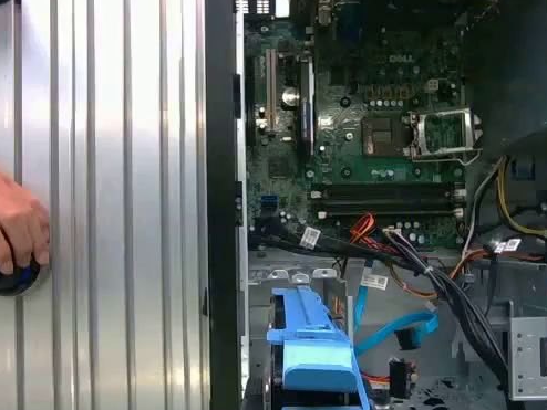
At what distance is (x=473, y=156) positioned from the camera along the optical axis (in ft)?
1.474

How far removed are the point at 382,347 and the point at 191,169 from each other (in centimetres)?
28.5

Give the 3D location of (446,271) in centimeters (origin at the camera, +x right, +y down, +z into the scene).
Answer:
(18.2, 7.0, 45.7)

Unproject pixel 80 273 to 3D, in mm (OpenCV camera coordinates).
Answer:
(-210, 75, 473)

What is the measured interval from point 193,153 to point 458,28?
318 millimetres

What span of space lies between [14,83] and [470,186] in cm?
50.9

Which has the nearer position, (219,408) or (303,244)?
(219,408)

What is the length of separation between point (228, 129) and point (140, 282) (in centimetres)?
24.3

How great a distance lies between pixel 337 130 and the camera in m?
0.469

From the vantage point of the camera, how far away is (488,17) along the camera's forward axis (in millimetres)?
435

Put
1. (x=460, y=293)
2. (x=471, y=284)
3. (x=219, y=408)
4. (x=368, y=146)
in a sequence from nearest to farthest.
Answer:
(x=219, y=408) < (x=460, y=293) < (x=471, y=284) < (x=368, y=146)

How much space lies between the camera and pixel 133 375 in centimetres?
46.9

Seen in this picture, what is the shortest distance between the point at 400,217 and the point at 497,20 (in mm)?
206

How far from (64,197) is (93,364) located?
0.185 m

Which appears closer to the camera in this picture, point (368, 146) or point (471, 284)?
point (471, 284)

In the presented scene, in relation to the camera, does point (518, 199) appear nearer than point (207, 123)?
No

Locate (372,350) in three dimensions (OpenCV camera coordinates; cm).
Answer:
(10.8, 15.9, 46.9)

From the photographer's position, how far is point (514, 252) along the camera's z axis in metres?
0.381

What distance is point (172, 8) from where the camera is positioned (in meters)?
0.498

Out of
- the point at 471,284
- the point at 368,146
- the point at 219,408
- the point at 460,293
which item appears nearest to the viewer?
the point at 219,408

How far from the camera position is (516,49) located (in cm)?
38.4

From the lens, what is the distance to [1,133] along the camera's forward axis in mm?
482

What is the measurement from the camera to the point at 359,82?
1.554 ft
